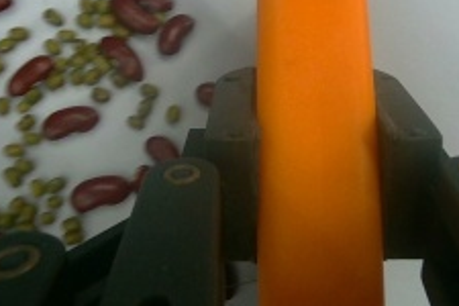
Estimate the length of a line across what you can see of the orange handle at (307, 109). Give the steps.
Actual span ≈ 2.0 cm
Endpoints: (257, 111), (373, 108)
Span in the image = √((373 - 257)² + (111 - 108)²) = 116 px
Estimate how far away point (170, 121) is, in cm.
13.6
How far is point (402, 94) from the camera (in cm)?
8.7
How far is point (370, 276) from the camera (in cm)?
7.0
